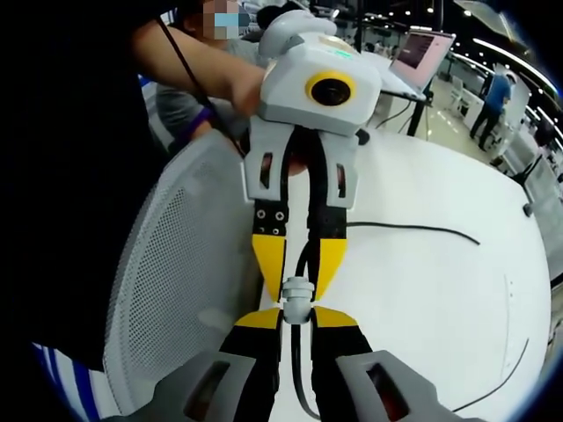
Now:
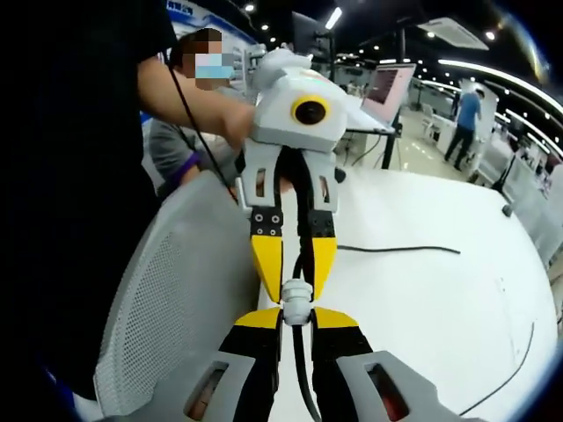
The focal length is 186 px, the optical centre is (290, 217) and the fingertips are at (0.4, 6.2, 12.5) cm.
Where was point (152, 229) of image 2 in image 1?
[154, 197]
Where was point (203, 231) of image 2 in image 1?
[210, 195]
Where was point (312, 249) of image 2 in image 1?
[319, 249]
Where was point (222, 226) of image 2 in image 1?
[229, 187]
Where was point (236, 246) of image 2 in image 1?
[245, 210]
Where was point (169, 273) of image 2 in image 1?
[174, 242]
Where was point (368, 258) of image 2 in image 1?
[384, 234]
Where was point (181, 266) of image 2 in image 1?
[187, 234]
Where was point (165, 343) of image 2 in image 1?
[172, 315]
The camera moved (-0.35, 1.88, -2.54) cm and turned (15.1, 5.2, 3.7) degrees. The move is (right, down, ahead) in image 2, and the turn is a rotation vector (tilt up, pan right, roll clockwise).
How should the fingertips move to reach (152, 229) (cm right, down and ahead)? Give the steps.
In image 1: (154, 197)
Lens distortion: too large to triangulate
Depth ≈ 18.6 cm
Right of the camera ≈ -17.2 cm
Down from the camera ≈ 1.4 cm
From the fingertips = (right, down, depth) - fingertips = (-17.2, 1.4, 18.6) - (0.4, 6.2, 12.5) = (-17.6, -4.8, 6.1) cm
Between the fingers? no
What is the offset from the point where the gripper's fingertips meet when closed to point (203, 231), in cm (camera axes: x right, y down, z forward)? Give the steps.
In image 1: (210, 195)
Lens distortion: too large to triangulate
Depth ≈ 26.3 cm
Right of the camera ≈ -13.2 cm
Down from the camera ≈ 2.1 cm
From the fingertips = (right, down, depth) - fingertips = (-13.2, 2.1, 26.3) - (0.4, 6.2, 12.5) = (-13.6, -4.1, 13.8) cm
Between the fingers? no
